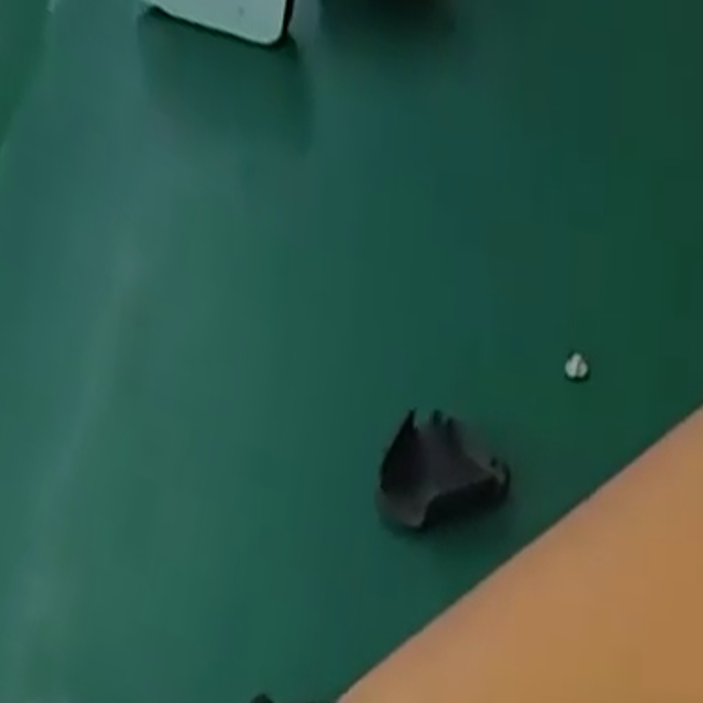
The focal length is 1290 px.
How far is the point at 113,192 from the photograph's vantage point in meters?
0.496

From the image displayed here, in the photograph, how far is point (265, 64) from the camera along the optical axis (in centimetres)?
53.6

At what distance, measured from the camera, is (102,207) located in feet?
1.630

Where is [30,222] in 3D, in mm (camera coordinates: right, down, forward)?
(-124, -50, 505)

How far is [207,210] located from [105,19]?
0.310 ft

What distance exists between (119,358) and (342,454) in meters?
0.097

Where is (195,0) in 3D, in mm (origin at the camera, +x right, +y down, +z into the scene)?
(-64, -142, 542)

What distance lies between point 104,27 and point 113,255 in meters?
0.094

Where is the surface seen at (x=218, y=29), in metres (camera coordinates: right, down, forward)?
(-0.055, -0.132, 0.545)

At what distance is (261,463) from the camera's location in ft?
1.653

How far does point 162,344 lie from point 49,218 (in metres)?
0.066

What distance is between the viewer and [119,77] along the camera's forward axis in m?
0.507

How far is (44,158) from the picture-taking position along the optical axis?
0.506m

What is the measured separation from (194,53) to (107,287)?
0.340 ft

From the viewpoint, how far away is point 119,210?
0.496 meters

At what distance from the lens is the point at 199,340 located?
49.7 centimetres

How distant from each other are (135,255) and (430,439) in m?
0.154

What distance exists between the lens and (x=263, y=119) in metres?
0.521
